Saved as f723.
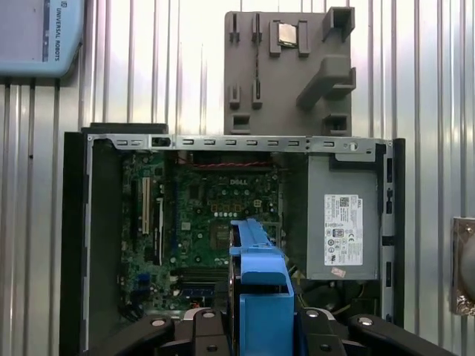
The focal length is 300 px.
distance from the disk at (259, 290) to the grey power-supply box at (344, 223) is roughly 228 millimetres
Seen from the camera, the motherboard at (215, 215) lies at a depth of 454 millimetres.
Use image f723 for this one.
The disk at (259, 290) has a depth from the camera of 123 millimetres.
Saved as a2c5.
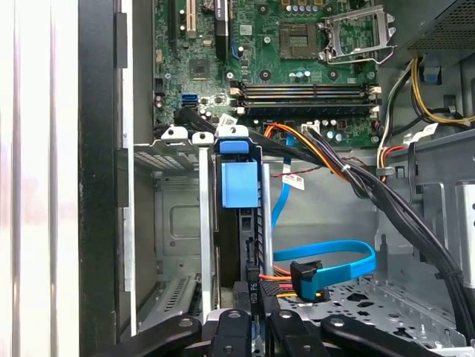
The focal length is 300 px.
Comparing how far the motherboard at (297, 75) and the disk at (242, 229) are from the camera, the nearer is the disk.
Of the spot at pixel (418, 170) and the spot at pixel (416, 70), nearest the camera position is the spot at pixel (418, 170).
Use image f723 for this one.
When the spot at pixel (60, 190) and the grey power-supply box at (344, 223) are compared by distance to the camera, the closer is the grey power-supply box at (344, 223).
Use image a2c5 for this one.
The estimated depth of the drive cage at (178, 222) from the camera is 322 millimetres.
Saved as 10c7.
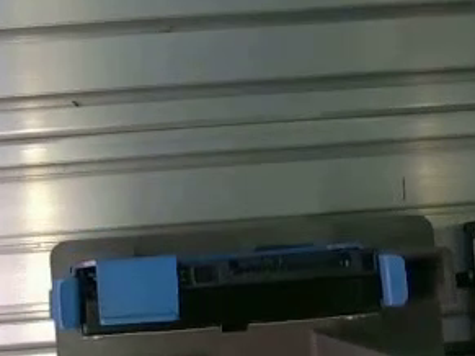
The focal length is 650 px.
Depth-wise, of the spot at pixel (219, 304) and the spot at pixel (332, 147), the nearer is the spot at pixel (219, 304).
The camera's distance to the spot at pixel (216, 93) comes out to 386 millimetres.
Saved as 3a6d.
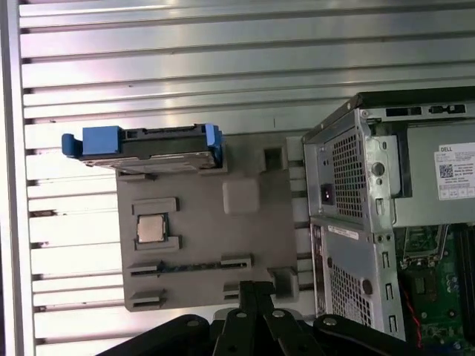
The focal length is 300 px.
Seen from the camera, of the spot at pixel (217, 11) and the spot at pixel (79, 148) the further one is the spot at pixel (217, 11).
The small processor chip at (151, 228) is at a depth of 357 millimetres.
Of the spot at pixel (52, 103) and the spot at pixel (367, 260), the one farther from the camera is the spot at pixel (52, 103).
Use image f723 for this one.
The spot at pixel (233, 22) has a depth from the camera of 464 millimetres.
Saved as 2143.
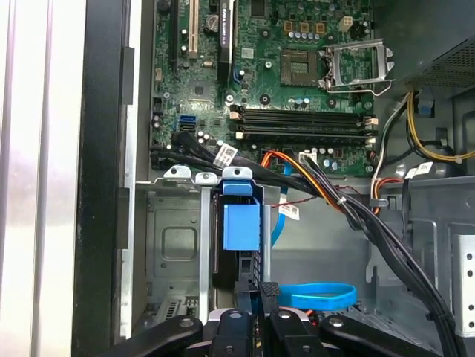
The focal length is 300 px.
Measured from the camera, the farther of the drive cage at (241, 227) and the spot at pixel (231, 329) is the drive cage at (241, 227).
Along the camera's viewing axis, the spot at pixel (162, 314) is 265 millimetres out.
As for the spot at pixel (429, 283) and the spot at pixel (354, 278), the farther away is the spot at pixel (354, 278).
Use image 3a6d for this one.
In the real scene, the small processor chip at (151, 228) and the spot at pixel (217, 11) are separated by 292 millimetres, point to point.
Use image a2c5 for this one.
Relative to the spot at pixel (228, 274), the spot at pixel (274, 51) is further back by 148 millimetres.
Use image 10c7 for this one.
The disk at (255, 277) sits 216 millimetres from the camera.
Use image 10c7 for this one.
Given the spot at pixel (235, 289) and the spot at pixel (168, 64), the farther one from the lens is the spot at pixel (168, 64).
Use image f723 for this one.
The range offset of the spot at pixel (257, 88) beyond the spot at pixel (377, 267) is 134 millimetres.
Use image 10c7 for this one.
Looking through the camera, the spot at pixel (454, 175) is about 396 millimetres away.
